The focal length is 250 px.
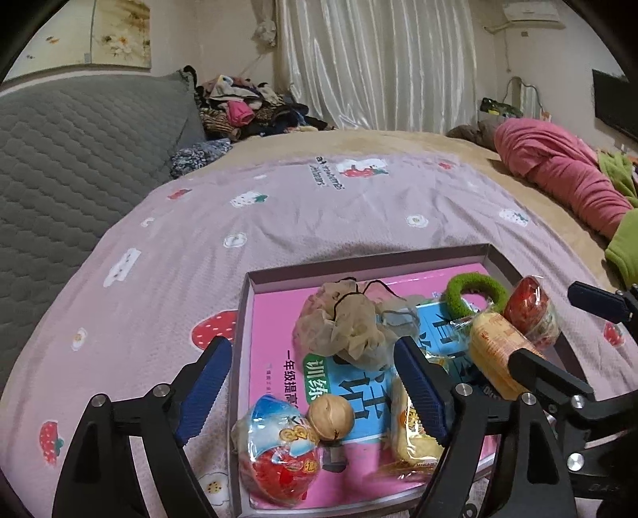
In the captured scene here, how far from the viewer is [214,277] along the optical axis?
284 mm

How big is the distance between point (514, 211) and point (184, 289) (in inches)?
23.58

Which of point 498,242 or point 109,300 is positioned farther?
point 498,242

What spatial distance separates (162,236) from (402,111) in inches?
98.89

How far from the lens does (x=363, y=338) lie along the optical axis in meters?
0.170

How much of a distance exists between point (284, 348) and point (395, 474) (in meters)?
0.141

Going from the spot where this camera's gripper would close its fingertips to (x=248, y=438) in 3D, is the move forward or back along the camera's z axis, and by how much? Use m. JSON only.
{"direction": "back", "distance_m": 0.020}

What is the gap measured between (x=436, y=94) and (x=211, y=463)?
9.890 feet

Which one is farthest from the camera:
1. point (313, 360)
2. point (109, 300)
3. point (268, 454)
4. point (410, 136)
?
point (410, 136)

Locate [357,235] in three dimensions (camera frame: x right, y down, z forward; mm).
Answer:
(56, -50, 322)

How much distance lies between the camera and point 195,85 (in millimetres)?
1200

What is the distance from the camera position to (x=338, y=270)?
26.0 centimetres

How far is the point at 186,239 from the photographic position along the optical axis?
0.356m

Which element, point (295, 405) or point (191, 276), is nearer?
point (295, 405)

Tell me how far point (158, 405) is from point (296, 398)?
0.130 m

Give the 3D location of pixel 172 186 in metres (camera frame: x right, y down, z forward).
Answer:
(-0.419, -0.255, 0.606)

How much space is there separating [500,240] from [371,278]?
0.768 ft

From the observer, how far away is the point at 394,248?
29.5 cm

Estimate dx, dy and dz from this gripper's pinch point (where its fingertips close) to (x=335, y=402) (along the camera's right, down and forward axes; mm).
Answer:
(14, 51, 16)

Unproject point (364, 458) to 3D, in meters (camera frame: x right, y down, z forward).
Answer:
(0.034, 0.129, 0.133)

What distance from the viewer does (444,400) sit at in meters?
0.067

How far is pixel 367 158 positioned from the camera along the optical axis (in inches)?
24.81

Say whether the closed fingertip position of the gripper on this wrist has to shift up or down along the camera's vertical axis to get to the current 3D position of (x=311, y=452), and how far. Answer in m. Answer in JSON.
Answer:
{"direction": "down", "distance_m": 0.065}

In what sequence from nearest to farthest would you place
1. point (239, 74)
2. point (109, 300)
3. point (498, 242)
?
point (109, 300)
point (498, 242)
point (239, 74)

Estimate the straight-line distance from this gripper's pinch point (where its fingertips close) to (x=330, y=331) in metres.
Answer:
0.053

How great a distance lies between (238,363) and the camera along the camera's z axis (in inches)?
7.08
